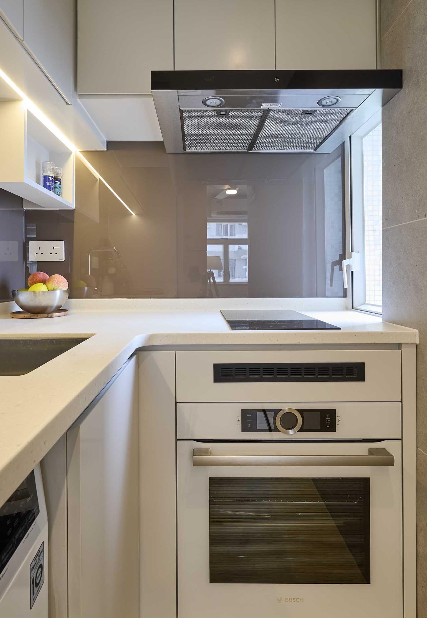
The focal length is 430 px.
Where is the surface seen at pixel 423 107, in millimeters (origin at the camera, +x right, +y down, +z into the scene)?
(599, -576, 1188)

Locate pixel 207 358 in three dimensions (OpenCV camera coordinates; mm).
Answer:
(-16, 145, 1286)

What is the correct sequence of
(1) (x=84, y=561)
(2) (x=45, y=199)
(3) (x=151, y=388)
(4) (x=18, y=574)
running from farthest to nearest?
(2) (x=45, y=199) > (3) (x=151, y=388) > (1) (x=84, y=561) > (4) (x=18, y=574)

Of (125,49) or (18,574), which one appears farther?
(125,49)

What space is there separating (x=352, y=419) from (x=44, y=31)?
1.43 m

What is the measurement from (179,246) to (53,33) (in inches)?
37.2

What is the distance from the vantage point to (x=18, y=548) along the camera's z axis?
0.52m

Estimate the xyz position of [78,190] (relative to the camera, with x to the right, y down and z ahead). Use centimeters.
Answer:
(-62, -55, 196)

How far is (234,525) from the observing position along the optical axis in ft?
4.28

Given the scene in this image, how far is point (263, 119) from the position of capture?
153cm

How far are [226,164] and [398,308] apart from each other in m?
1.02

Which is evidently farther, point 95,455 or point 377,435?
point 377,435

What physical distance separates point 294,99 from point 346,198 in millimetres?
706

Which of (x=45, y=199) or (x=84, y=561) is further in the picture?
(x=45, y=199)

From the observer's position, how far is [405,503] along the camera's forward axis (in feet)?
4.27

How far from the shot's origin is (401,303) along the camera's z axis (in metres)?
1.37

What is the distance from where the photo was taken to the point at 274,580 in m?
1.31

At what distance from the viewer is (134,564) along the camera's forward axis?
122 centimetres

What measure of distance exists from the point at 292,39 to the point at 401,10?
1.15ft

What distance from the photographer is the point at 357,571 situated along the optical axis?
51.5 inches

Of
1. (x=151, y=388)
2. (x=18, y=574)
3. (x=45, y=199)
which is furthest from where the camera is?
(x=45, y=199)

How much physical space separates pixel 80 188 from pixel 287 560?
1.67 metres

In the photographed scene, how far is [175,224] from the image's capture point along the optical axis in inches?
76.8
